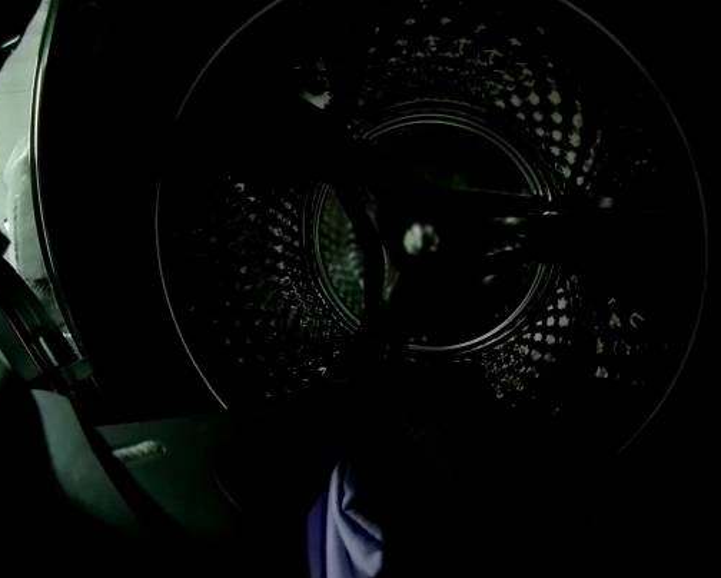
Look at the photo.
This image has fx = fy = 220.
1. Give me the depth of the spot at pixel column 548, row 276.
32.0 centimeters
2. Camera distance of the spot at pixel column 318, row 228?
47.6 centimeters
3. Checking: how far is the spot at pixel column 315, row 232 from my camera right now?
47.6 centimeters
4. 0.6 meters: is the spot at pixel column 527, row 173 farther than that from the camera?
Nope
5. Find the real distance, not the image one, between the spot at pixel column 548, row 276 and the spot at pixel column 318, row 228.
48.2 centimeters
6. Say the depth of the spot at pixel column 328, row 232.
48.0 centimeters
